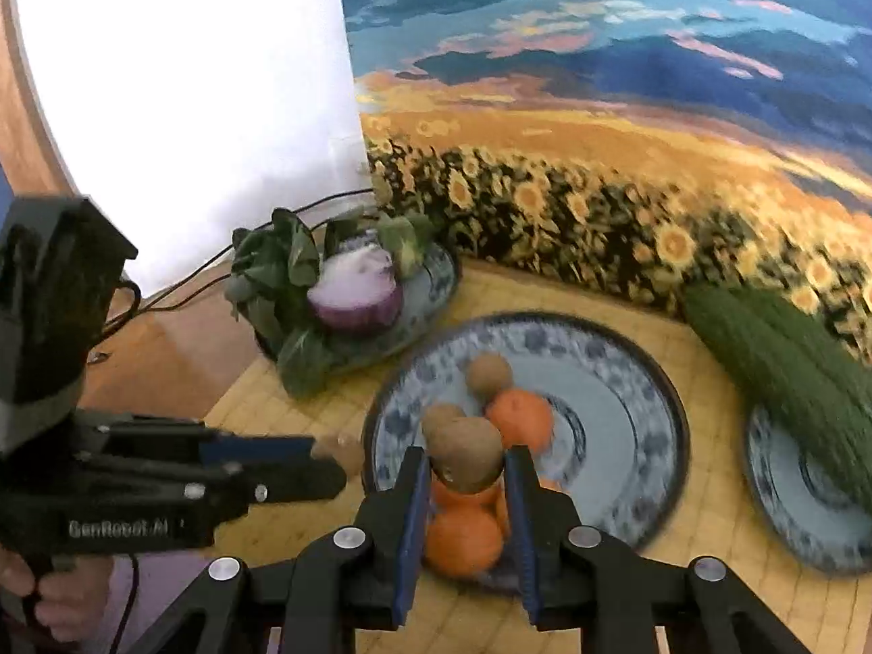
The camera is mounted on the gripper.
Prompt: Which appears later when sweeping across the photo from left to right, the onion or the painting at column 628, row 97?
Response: the painting

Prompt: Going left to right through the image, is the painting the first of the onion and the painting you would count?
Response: no

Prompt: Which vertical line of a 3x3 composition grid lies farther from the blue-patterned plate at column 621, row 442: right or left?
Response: left

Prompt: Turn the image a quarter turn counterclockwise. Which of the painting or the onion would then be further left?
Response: the painting

